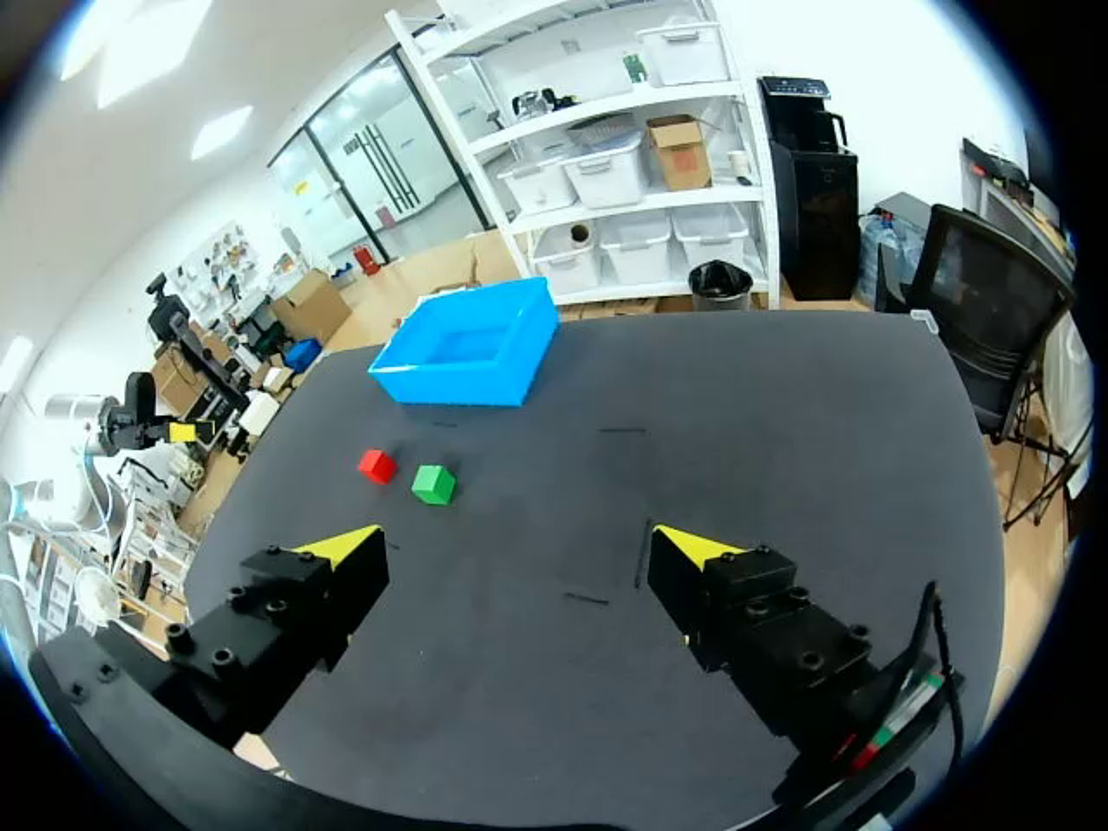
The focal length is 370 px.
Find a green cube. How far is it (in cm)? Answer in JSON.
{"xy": [435, 483], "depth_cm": 34.8}
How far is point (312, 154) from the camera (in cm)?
285.2
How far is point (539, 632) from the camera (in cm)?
23.9
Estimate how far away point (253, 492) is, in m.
0.53
